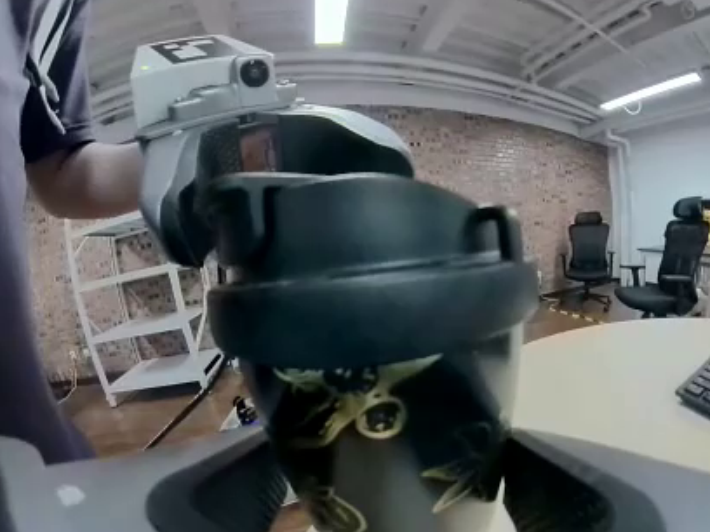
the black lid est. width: 3.4 centimetres
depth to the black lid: 4.7 centimetres
